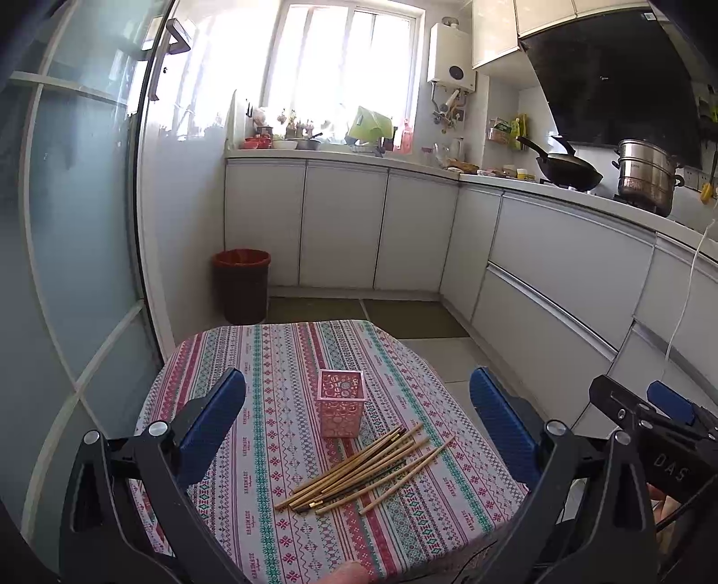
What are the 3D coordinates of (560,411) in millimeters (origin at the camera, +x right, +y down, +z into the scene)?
(659, 386, 668)

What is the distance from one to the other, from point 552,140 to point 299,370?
178.0 centimetres

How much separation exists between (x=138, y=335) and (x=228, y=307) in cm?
78.7

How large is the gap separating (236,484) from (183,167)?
2.903ft

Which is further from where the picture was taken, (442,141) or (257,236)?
(442,141)

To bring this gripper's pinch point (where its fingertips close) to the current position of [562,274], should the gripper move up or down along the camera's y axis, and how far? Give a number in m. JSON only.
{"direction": "up", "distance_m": 0.097}

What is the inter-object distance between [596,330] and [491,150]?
1.419 m

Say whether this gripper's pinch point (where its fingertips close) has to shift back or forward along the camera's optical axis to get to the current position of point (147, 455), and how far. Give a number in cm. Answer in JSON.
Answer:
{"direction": "back", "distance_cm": 8.0}

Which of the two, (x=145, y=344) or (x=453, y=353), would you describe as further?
(x=453, y=353)

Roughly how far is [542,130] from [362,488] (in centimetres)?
194.6

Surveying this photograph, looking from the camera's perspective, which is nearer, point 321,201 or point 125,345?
point 125,345

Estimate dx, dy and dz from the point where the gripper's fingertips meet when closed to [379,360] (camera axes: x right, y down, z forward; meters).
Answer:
(0.050, 0.130, 0.535)

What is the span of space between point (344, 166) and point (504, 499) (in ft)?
4.479

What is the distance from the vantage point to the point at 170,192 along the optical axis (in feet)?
2.117

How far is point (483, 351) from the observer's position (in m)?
1.209

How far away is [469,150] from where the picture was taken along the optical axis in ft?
5.444

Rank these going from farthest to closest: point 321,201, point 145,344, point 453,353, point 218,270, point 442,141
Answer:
point 442,141
point 321,201
point 453,353
point 218,270
point 145,344

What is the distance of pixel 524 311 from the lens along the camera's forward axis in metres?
0.907

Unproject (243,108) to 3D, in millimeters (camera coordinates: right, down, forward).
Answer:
(-631, -1007, 1164)

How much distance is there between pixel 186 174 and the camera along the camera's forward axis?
73.3 centimetres

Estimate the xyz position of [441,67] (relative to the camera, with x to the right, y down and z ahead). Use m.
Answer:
(0.565, -1.554, 1.365)

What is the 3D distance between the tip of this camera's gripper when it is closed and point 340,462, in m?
0.359

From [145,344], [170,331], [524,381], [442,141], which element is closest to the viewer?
[145,344]

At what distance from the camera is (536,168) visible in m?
1.335

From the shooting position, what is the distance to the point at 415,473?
0.381 meters

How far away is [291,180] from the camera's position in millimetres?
1223

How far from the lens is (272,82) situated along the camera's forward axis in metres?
1.489
